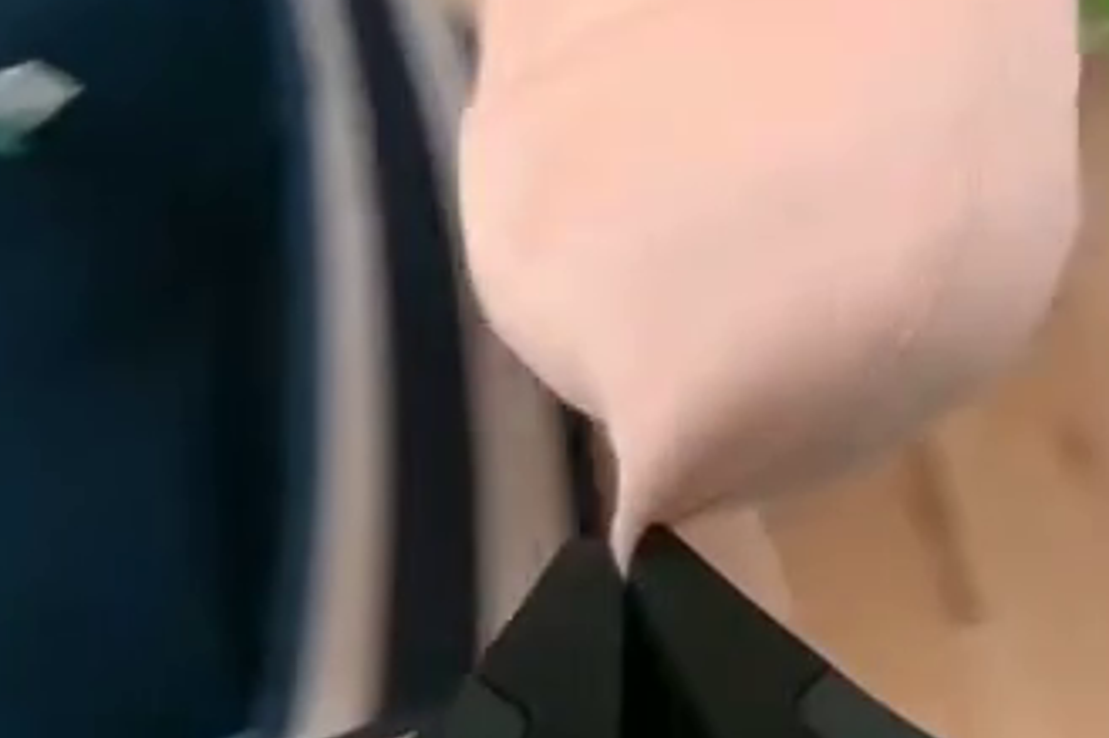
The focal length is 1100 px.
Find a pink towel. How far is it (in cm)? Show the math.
Pixel: (770, 200)
Edge pixels: (463, 170), (1076, 170)
Size in pixels = 1076 - 463 = 613 px
Actual size ≈ 6.1 cm
Distance = focal length · actual size / size in pixels = 1100 · 6.1 / 613 = 10.9 cm
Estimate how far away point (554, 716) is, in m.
0.068
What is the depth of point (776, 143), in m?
0.110
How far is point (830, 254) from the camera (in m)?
0.107
